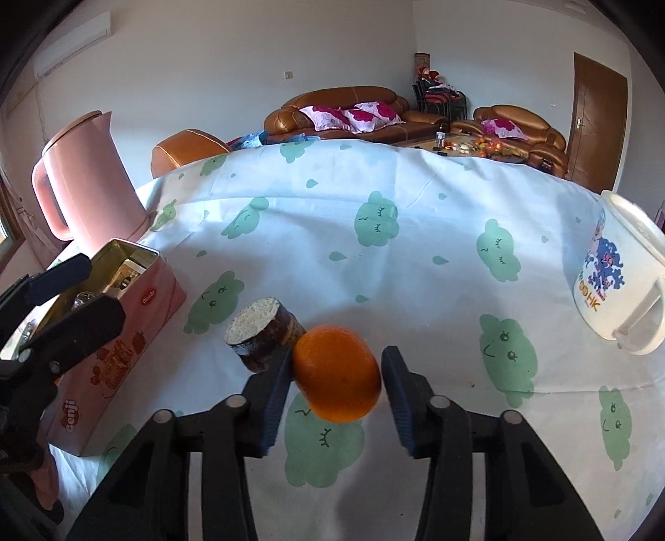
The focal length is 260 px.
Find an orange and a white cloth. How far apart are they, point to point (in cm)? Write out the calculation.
Orange: at (336, 368), depth ≈ 9.9 cm
White cloth: at (278, 214), depth ≈ 26.0 cm
Difference in the image plane ≈ 12.5 cm
Depth difference = 26.0 − 9.9 = 16.1 cm
Total distance = √(difference in the image plane² + depth difference²) = √(12.5² + 16.1²) = 20.4 cm
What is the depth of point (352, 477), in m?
0.098
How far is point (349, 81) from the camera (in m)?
2.421
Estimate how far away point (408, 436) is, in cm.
6.7
